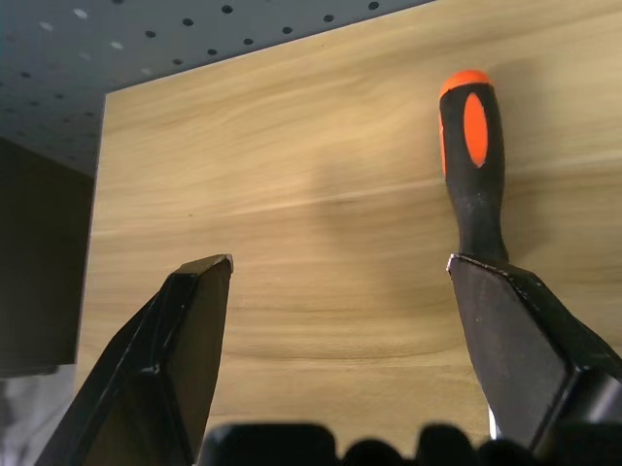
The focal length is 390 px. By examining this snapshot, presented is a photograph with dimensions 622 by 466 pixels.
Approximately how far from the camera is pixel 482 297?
3.42 inches

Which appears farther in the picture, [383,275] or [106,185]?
[106,185]

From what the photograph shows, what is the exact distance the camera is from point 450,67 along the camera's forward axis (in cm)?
18.5

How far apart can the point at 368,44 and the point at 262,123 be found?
7.3cm

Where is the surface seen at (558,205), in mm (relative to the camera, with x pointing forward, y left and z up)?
(154, -101, 12)

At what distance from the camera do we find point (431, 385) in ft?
0.523

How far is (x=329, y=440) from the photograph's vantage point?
5.2 centimetres

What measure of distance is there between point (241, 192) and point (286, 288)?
6.3 cm

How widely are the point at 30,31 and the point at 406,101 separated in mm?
221

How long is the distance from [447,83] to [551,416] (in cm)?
14.7

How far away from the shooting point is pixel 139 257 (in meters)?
0.242

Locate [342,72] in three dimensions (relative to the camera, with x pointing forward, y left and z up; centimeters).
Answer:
(20.9, -1.7, 8.9)

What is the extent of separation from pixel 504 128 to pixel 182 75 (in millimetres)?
203

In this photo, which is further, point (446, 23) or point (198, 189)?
point (198, 189)

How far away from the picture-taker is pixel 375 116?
196mm

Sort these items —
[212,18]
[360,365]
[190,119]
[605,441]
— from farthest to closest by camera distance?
[190,119] > [212,18] > [360,365] > [605,441]

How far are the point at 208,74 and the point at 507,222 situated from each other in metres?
0.200

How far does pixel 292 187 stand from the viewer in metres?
0.207

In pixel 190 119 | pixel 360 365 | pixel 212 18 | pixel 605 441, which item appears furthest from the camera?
pixel 190 119

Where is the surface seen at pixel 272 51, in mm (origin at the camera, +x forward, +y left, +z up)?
(230, 23, 111)

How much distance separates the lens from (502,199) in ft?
0.509

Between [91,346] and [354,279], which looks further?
[91,346]

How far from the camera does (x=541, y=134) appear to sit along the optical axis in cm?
16.2
